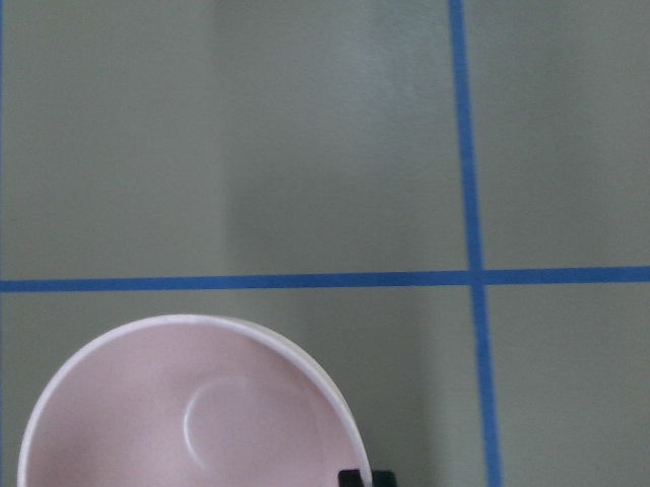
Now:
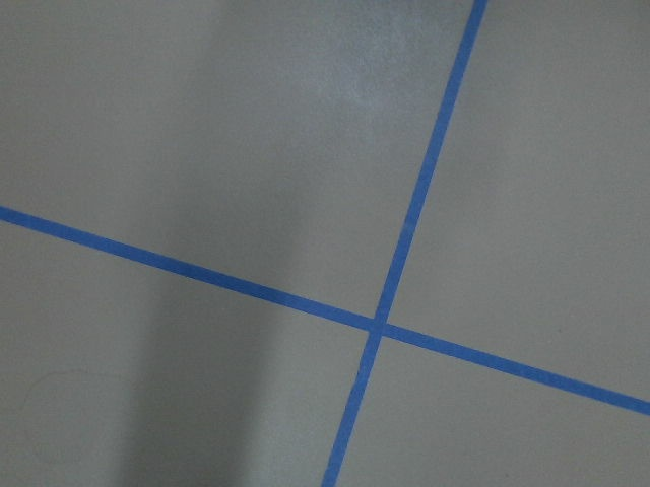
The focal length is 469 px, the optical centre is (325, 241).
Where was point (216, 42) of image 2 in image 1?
[251, 71]
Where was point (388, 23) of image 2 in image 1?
out of view
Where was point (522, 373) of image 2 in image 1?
out of view
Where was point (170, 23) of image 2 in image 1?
[207, 74]
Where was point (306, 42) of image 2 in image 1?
[329, 34]
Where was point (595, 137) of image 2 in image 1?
out of view
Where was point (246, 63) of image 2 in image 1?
[282, 78]
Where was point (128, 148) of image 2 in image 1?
[209, 196]
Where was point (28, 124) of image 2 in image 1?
[125, 208]
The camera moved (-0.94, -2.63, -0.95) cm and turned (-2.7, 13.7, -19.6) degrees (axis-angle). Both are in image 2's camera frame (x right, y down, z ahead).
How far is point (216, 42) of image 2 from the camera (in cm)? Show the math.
In image 1: (251, 71)
Lens distortion: small
Without the rotation = (251, 71) rotated by (2.7, -13.7, 19.6) degrees = (201, 0)
Shift in y = 0 − 42 = -42 px
Pixels from centre = 0 − 241 = -241 px
Depth = (focal length × move down − pixels from centre × move ahead) / shift = (469 × (-2.63) − (-241) × (-0.95)) / (-42) = (-1233.47 − 228.95) / (-42) = -1462.42 / (-42) = 34.8 cm
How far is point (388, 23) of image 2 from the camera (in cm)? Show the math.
In image 1: out of view, so can't triangulate
Estimated depth ≈ 36.0 cm
